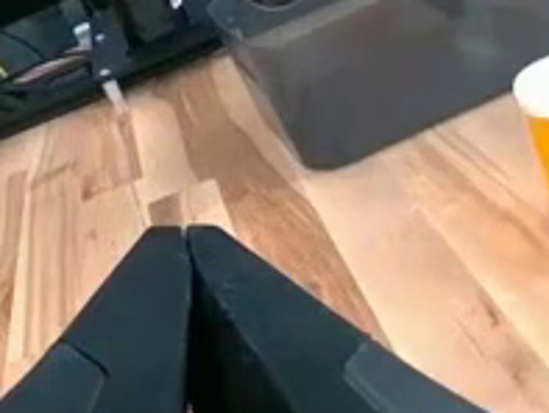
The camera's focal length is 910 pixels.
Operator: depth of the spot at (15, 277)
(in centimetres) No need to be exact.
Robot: Maybe 52 cm.
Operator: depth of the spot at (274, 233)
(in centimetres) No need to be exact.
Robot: Maybe 47 cm.
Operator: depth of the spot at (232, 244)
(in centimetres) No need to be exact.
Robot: Maybe 10 cm.
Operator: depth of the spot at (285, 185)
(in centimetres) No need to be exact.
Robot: Maybe 51 cm.
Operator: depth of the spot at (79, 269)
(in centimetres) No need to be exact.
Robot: Maybe 51 cm.
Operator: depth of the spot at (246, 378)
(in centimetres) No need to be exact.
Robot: Maybe 8 cm.
